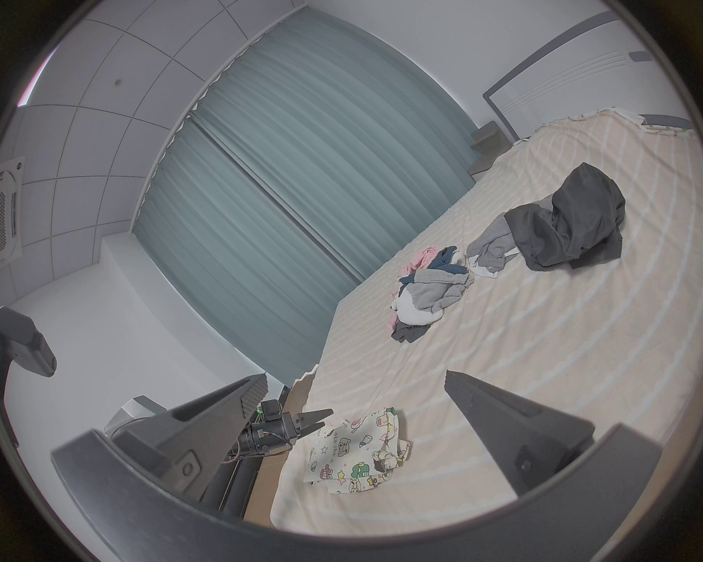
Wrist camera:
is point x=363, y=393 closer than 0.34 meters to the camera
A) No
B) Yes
A
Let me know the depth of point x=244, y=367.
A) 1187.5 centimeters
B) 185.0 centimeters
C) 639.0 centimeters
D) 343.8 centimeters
B
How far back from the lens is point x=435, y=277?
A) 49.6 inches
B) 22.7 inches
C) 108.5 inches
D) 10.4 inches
B
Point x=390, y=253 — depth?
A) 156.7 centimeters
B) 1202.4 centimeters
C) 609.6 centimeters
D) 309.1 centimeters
A
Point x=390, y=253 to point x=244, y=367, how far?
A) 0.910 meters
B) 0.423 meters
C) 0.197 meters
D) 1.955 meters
D
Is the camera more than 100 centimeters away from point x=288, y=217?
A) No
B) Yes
B
